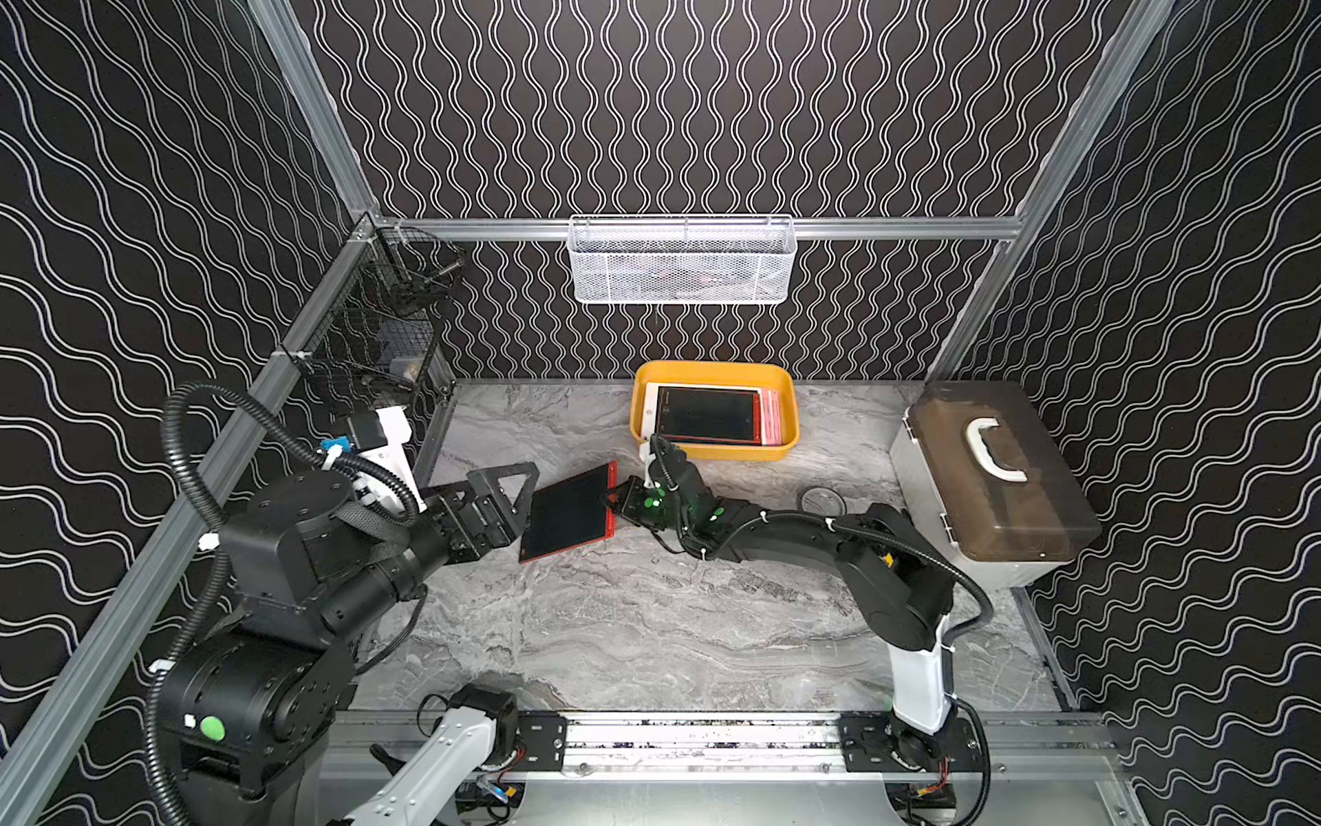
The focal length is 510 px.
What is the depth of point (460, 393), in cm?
121.5
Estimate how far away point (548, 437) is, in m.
1.130
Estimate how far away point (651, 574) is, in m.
0.930
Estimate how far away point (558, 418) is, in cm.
116.5
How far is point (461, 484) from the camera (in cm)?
53.1
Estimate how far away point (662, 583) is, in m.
0.918
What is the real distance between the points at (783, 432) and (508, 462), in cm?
59.4
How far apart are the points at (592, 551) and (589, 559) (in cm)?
1.4
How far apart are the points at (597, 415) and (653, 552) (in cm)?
35.8
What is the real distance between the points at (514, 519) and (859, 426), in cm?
92.0
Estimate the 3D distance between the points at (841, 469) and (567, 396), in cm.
63.4
